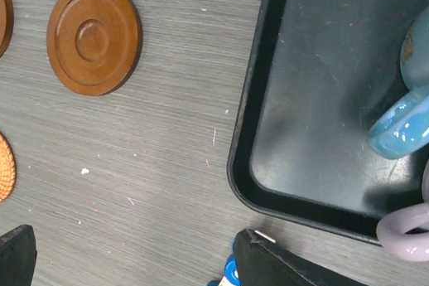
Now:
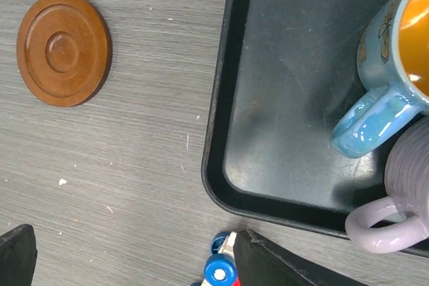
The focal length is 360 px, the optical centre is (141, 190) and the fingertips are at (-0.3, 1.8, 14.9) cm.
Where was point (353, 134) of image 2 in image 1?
[394, 134]
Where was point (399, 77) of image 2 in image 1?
out of view
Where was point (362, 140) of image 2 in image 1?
[403, 140]
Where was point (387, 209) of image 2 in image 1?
[423, 216]
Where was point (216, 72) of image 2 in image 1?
[249, 65]
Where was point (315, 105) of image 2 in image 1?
[351, 104]
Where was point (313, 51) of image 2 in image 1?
[352, 47]
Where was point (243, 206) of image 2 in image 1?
[269, 205]
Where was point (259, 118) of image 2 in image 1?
[290, 116]
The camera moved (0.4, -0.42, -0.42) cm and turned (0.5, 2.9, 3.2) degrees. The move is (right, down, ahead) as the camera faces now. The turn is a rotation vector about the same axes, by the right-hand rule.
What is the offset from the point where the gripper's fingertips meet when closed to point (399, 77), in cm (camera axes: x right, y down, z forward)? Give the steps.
Same point in image 1: out of view, so can't triangulate
Depth by eye ≈ 17.5 cm
Right of the camera ≈ 12.8 cm
Down from the camera ≈ -5.6 cm
From the fingertips = (right, down, depth) - fingertips = (12.8, -5.6, 17.5) - (-0.3, 1.8, 14.9) = (13.1, -7.4, 2.6) cm
Is that point where the fingertips would close? no
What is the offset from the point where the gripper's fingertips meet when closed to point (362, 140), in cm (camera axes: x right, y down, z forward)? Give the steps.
Same point in image 1: (403, 140)
Lens distortion: small, but the parallax is too slight for a reliable depth
Depth by eye ≈ 20.0 cm
Right of the camera = (x - centre x) · depth / focal length = (362 - 141) · 20.0 / 360 = 12.3 cm
Down from the camera = (y - centre y) · depth / focal length = (140 - 190) · 20.0 / 360 = -2.8 cm
From the fingertips = (right, down, depth) - fingertips = (12.3, -2.8, 20.0) - (-0.3, 1.8, 14.9) = (12.6, -4.6, 5.1) cm
Is that point where the fingertips would close? no
